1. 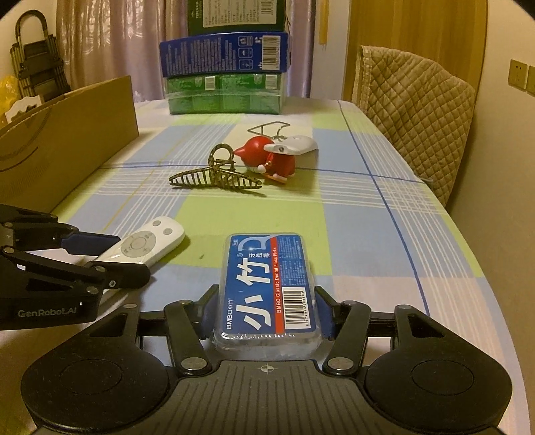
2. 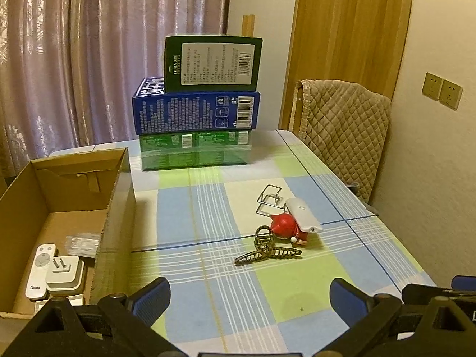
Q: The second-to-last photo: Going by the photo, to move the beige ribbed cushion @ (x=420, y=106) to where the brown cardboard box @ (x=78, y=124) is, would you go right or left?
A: Left.
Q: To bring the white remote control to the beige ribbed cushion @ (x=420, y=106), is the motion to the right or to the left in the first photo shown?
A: Right.
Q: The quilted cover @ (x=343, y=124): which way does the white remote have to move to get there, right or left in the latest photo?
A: Right.
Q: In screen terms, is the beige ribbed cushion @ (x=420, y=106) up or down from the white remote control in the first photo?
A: Up.
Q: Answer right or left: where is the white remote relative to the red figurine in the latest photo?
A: Left.
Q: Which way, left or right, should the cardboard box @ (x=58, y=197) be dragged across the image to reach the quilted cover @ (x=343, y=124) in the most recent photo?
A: Right.
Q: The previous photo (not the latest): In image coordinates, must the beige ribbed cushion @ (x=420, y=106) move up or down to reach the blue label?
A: Down.
